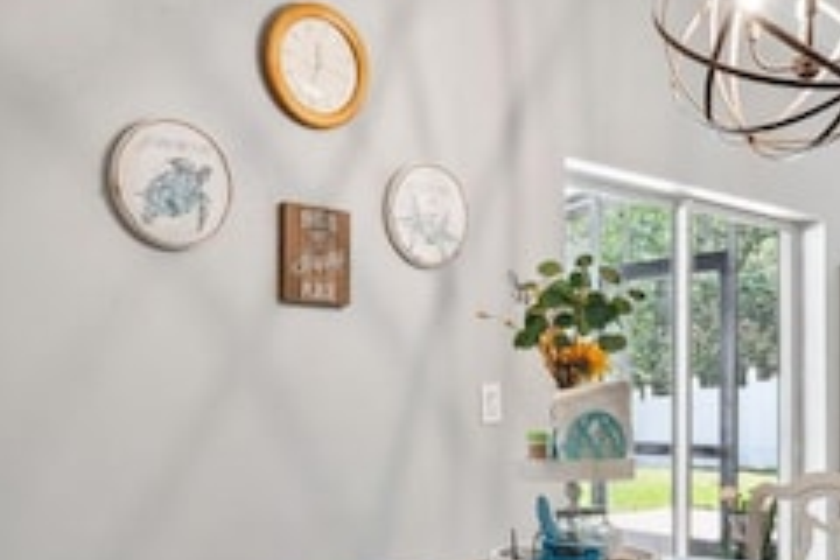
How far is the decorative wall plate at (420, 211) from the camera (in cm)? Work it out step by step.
Opposite edges: (425, 164), (425, 270)
Physical size ~ 30.1 cm
Apparent size = 270 - 164 = 106 px
Focal length ~ 980 px
Depth = focal length * physical size / apparent size = 980 * 30.1 / 106 = 278.3 cm
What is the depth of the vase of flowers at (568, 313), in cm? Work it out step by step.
Opposite edges: (514, 297), (645, 297)
Physical size ~ 24.2 cm
Apparent size = 645 - 514 = 131 px
Depth = focal length * physical size / apparent size = 980 * 24.2 / 131 = 181.0 cm
